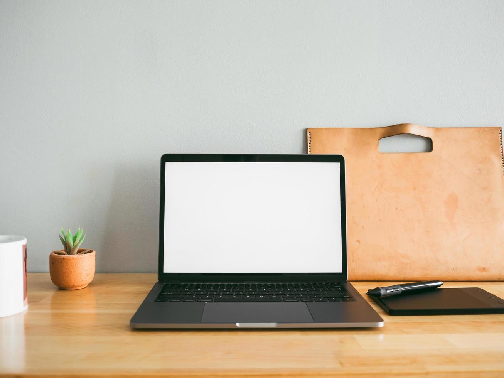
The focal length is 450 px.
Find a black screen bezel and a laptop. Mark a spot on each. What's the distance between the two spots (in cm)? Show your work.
Black screen bezel: pixel (250, 276), depth: about 72.4 cm
Laptop: pixel (253, 244), depth: about 73.2 cm
Offset across the image: about 5.0 cm
Depth offset = 73.2 - 72.4 = 0.8 cm
Straight-line distance = sqrt(offset across the image^2 + depth offset^2) = sqrt(5.0^2 + 0.8^2) = 5.1 cm
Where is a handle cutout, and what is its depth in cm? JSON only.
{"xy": [405, 144], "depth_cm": 80.8}
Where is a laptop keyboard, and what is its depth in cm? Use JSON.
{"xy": [254, 292], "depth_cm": 68.3}
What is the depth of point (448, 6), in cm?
80.7
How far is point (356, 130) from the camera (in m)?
0.800
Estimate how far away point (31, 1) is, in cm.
79.7
